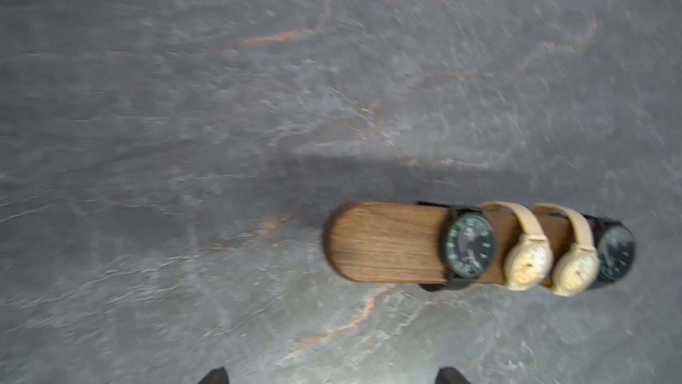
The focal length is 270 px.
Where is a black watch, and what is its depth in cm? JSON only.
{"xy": [467, 243], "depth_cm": 17.7}
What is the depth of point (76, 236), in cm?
20.5
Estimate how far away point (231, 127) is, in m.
0.243
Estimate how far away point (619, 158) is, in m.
0.356
